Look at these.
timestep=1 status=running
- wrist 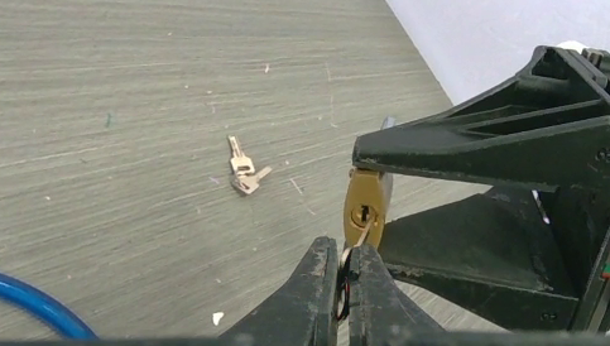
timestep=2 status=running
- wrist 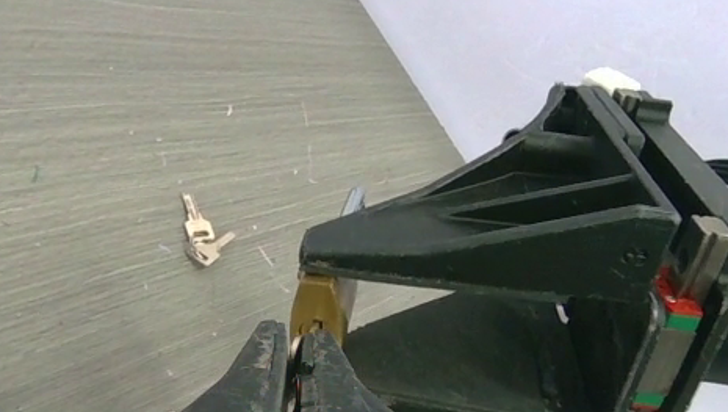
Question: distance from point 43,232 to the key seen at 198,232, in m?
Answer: about 0.105m

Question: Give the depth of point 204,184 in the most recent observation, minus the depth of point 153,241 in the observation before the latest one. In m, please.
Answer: 0.102m

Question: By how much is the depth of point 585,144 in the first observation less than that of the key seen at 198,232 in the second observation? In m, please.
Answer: 0.295m

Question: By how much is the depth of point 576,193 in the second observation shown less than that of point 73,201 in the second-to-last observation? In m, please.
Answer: 0.191m

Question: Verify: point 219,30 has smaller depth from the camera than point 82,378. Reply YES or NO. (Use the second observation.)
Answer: NO

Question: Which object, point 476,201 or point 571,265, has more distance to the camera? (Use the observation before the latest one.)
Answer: point 476,201

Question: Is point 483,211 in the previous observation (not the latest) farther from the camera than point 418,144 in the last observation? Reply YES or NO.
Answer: NO

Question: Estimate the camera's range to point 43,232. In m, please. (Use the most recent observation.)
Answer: about 0.363m

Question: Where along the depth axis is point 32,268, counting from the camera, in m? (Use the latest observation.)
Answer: about 0.345m

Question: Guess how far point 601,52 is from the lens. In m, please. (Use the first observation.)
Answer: about 0.215m

